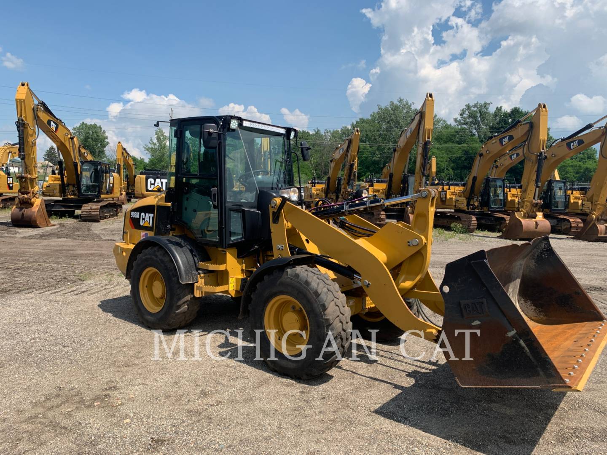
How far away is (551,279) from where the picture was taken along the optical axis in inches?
178

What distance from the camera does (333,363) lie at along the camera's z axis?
13.5 feet

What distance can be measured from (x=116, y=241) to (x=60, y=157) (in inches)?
338

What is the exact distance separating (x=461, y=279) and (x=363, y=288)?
122cm

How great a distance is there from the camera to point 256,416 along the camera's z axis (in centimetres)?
364

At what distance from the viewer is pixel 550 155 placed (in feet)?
63.7

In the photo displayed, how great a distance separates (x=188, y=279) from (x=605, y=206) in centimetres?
1768

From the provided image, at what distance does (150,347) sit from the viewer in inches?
201

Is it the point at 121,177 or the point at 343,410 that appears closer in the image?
the point at 343,410

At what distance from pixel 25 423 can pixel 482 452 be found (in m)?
3.46

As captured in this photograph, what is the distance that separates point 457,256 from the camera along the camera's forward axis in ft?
40.0

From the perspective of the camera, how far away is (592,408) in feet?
12.5

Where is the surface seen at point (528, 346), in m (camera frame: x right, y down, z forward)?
(1.60, 0.85, 3.19)

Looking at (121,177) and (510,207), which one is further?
(121,177)

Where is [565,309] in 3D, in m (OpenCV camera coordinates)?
(2.60, 0.82, 4.46)

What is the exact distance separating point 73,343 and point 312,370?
296 centimetres

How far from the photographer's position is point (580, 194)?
73.0ft

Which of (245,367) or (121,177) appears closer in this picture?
(245,367)

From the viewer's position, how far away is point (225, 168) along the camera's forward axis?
5.20 metres

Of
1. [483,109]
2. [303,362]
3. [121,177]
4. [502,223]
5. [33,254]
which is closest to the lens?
[303,362]

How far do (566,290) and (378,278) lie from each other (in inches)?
76.4

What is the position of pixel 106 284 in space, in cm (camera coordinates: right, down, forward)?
(-359, 103, 820)

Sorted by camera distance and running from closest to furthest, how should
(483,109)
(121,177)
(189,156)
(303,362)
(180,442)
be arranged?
(180,442), (303,362), (189,156), (121,177), (483,109)
